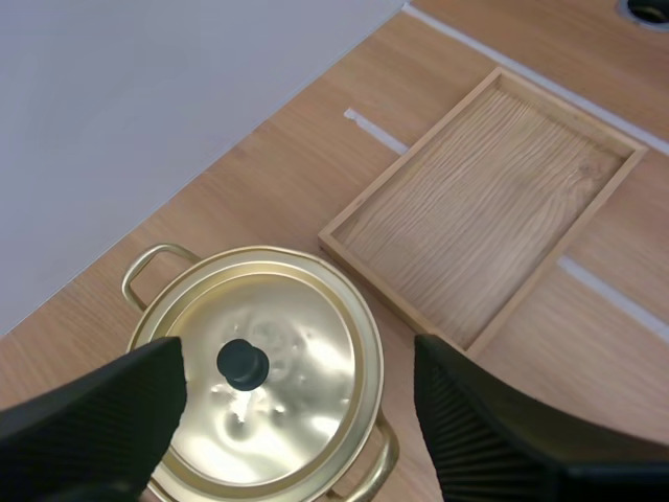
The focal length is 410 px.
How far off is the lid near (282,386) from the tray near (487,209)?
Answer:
234 mm
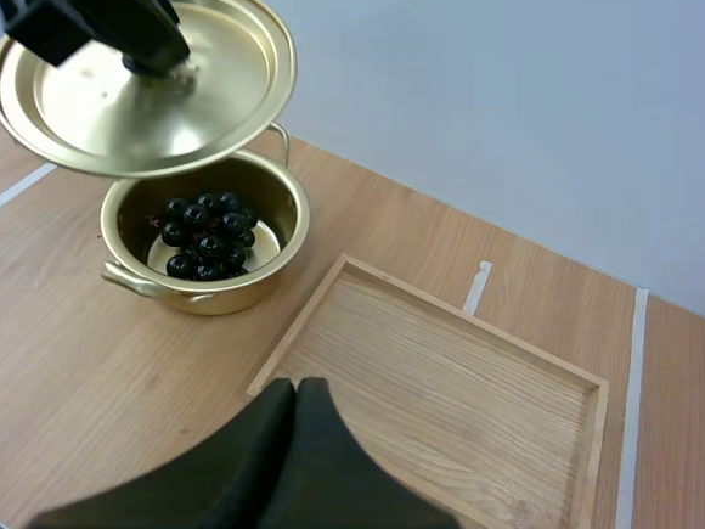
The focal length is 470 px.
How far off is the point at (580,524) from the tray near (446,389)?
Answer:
130 mm
